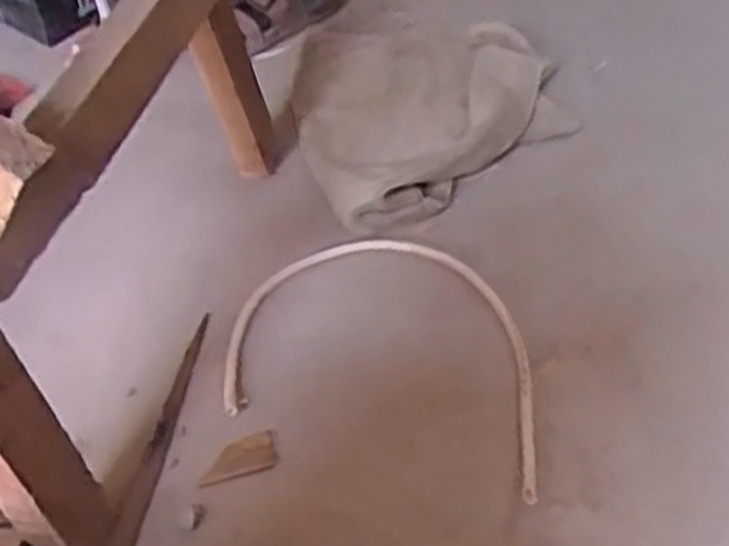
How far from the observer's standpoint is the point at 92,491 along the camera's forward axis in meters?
0.76

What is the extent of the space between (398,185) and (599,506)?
0.40m

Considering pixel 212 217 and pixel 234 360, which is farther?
pixel 212 217

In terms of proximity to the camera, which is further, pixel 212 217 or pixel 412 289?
pixel 212 217

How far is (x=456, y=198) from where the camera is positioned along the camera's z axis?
1066 mm

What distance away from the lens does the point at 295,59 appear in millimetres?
1359

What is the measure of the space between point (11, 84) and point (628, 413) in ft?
3.02

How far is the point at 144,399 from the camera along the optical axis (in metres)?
0.89

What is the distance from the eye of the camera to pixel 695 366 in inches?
35.38

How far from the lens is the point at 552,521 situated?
0.79m

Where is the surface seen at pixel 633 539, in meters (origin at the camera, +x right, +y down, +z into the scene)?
(0.222, 0.220, 0.782)

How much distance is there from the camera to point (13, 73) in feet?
4.12

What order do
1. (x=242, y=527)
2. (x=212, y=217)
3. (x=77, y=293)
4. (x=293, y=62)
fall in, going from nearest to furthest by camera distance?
(x=242, y=527) < (x=77, y=293) < (x=212, y=217) < (x=293, y=62)

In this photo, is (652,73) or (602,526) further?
(652,73)

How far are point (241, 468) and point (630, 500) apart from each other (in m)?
0.34

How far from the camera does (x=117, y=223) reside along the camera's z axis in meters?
1.06

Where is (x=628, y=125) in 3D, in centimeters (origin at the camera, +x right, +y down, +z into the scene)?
(31.7, -17.8, 113.8)

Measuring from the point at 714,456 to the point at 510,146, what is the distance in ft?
1.41

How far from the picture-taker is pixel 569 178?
1.08 metres

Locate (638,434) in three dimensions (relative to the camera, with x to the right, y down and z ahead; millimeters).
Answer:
(246, 145, 851)

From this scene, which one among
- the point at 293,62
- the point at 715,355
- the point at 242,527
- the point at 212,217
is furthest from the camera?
the point at 293,62

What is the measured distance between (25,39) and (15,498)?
741 mm

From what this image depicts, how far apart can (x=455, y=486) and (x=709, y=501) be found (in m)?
0.21
